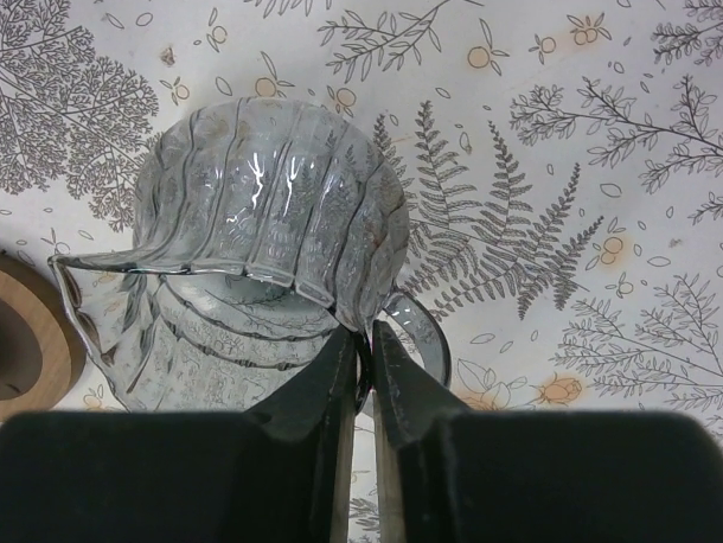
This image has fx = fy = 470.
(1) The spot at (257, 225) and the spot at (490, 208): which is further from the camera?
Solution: spot at (490, 208)
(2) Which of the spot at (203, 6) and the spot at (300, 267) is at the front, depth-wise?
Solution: spot at (300, 267)
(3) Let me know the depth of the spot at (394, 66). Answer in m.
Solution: 0.189
